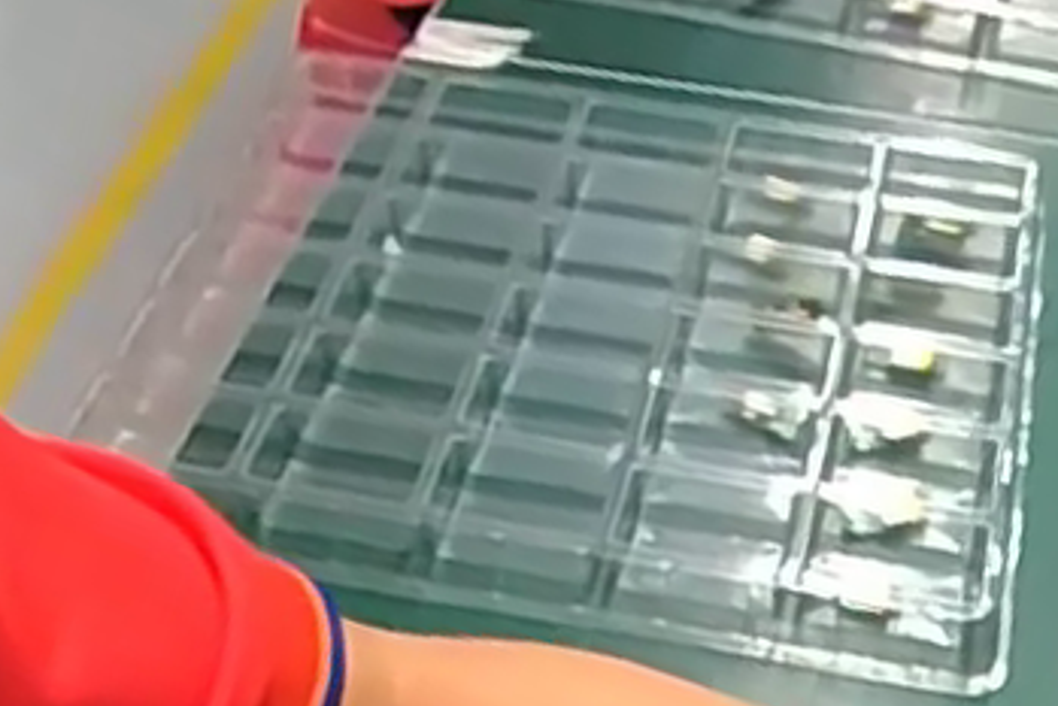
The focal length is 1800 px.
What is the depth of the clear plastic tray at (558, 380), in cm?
62.6
